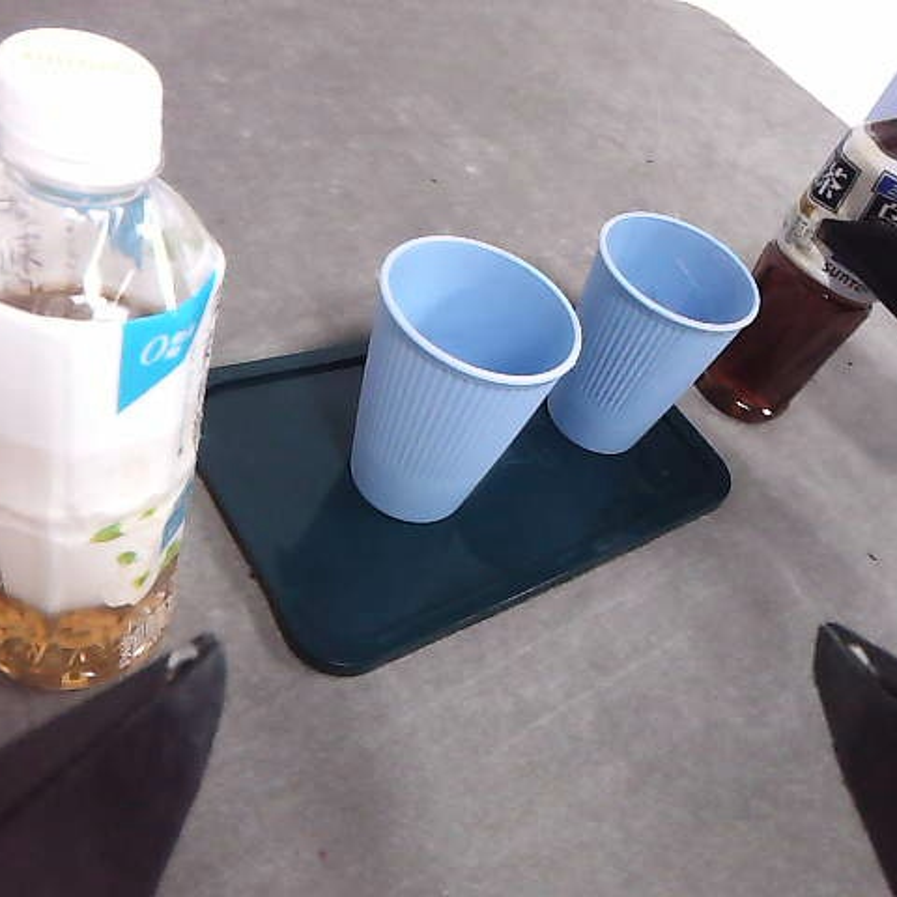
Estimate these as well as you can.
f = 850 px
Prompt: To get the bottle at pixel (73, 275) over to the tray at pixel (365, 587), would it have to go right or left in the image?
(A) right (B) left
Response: (A)

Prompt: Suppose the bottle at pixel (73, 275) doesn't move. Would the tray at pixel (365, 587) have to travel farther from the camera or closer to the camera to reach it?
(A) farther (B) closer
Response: (B)

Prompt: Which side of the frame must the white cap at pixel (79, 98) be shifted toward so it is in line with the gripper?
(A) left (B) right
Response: (B)

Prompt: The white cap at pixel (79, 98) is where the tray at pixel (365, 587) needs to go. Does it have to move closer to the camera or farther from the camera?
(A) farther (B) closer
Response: (B)

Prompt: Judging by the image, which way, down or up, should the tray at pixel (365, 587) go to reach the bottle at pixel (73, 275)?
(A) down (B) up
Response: (B)

